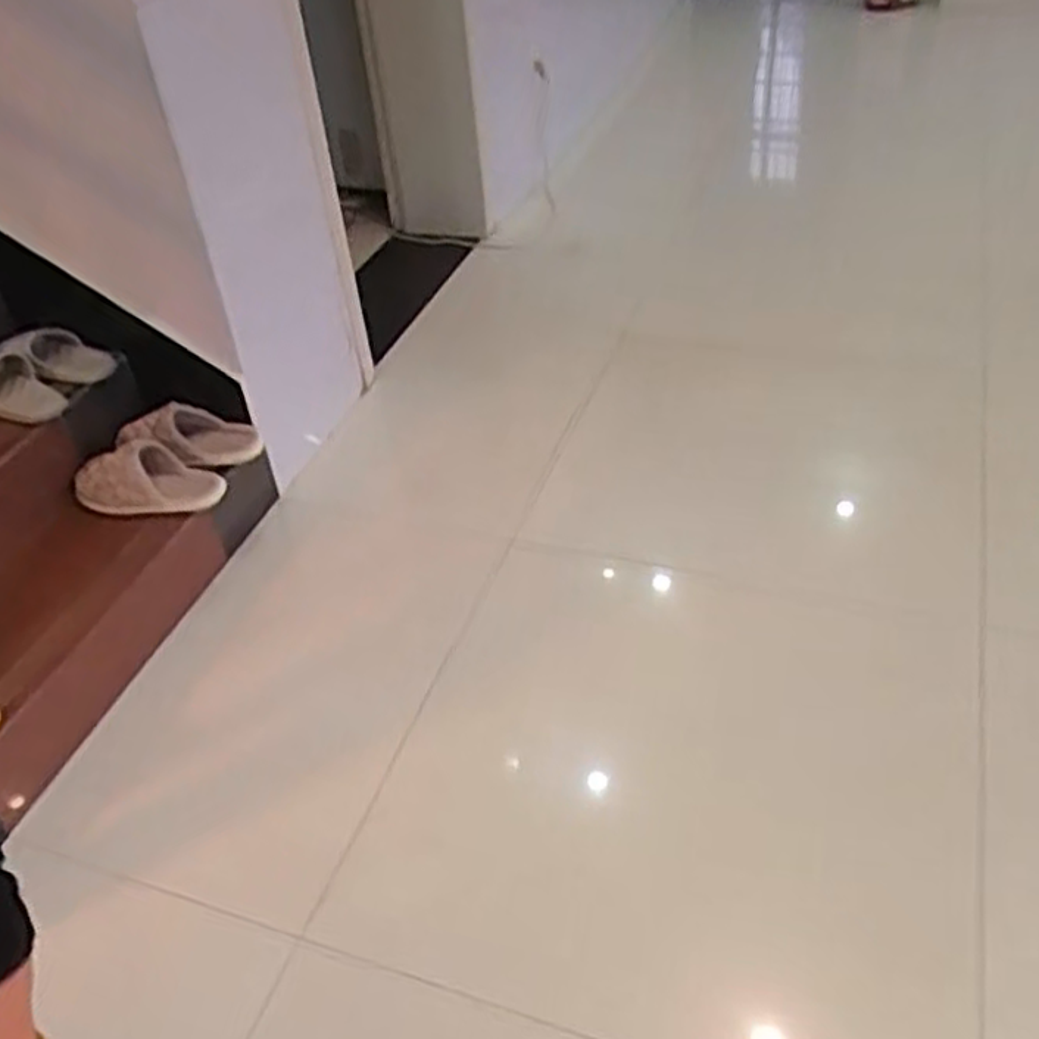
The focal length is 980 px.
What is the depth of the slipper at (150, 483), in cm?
179.0
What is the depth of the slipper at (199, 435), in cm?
183.8
